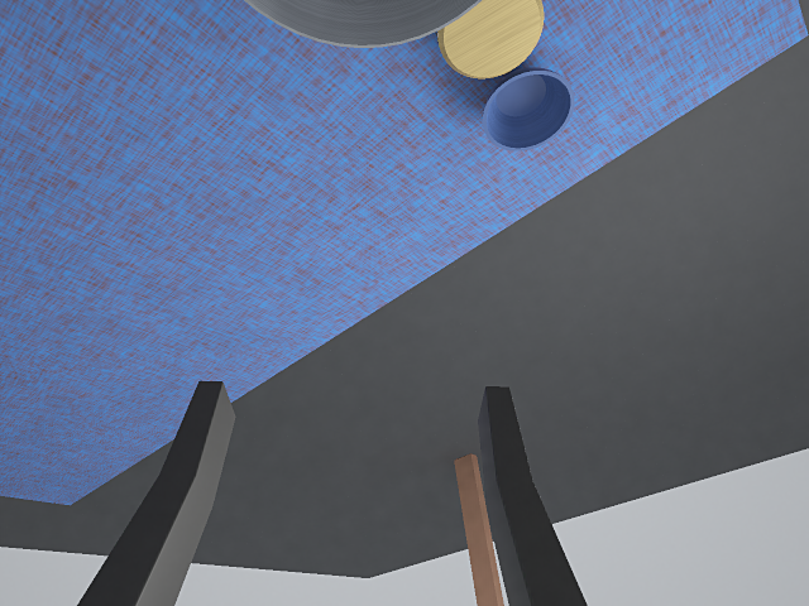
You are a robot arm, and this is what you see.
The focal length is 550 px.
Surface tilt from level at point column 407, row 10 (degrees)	83
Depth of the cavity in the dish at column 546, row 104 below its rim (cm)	2.9
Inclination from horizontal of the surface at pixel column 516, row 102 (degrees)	0
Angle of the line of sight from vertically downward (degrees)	54
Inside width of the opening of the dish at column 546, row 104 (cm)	7.7
